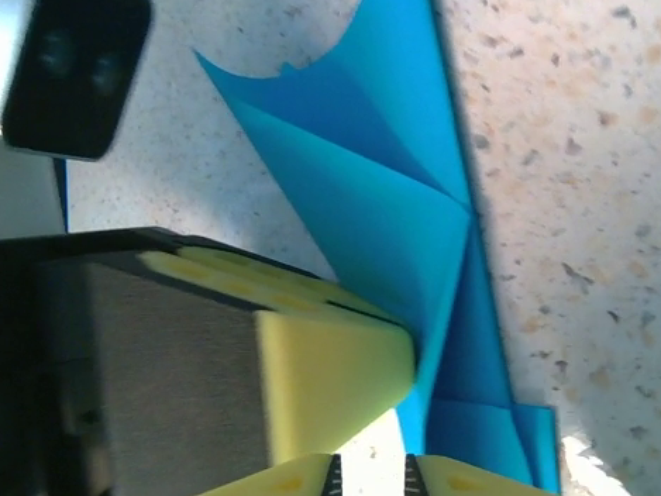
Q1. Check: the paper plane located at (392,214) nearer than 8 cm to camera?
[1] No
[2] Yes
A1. [1]

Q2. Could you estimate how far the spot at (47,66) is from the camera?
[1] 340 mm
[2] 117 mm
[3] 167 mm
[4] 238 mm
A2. [2]

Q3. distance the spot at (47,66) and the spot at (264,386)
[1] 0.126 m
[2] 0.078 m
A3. [2]

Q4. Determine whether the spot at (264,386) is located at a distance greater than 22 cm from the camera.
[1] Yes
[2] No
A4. [2]

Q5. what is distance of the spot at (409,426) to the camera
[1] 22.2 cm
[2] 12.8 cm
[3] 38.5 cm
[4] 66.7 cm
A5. [2]

